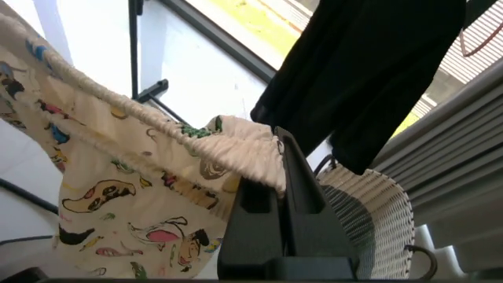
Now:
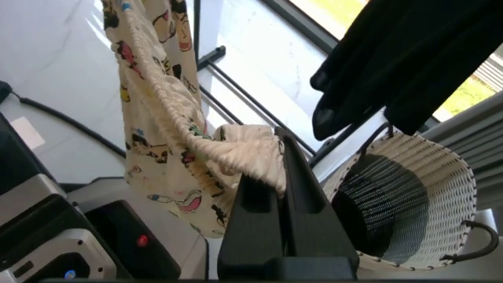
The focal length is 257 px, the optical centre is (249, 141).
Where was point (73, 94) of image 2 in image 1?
out of view
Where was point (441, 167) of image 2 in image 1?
[381, 193]
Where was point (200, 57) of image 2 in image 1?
[141, 91]
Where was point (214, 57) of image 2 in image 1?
[156, 91]
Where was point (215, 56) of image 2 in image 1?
[157, 90]
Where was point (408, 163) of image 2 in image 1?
[352, 190]
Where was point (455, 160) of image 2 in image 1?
[392, 186]
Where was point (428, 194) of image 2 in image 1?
[373, 220]
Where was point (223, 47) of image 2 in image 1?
[165, 81]
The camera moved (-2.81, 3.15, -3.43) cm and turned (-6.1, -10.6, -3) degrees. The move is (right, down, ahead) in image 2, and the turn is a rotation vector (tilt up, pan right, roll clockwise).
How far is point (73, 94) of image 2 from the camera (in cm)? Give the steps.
Match in image 1: out of view, so can't triangulate
Depth by eye ≈ 103.7 cm
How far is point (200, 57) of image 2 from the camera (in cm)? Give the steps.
Match in image 1: (141, 91)
Lens distortion: small
Corrected for the turn = (141, 91) rotated by (6.1, 10.6, 3) degrees = (195, 61)
Parallax in x = 195 − 200 = -5 px, too small to triangulate
Depth by eye ≈ 131.5 cm
